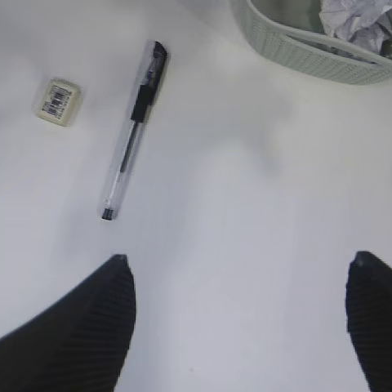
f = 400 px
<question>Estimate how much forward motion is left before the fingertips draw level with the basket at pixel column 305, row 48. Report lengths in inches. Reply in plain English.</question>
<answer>Depth-wise, along the approach, the basket at pixel column 305, row 48 lies in front of the fingers by 7.0 in.</answer>
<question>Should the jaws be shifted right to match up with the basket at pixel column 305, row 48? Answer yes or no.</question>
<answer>Yes</answer>
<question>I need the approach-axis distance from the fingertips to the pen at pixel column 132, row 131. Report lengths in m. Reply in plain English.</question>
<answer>Moving straight along its axis, the tool tip reaches the level of the pen at pixel column 132, row 131 after 0.217 m.</answer>
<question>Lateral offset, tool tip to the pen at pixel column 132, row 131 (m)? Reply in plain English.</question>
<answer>For the fingers to line up with the pen at pixel column 132, row 131, the hand should shift 0.082 m left.</answer>
